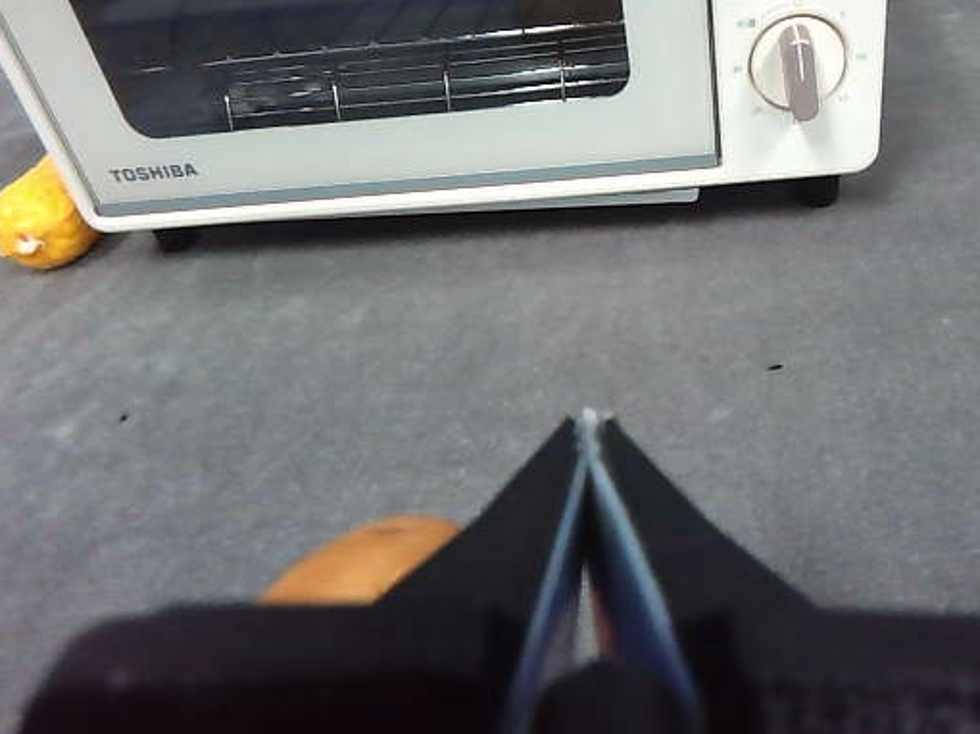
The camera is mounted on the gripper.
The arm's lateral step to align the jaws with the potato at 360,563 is 42 millimeters to the left.
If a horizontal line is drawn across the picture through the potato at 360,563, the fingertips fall above it.
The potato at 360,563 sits 154 millimeters from the camera.
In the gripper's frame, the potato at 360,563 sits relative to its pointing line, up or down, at 32 millimeters down.
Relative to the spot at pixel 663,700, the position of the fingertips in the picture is higher.
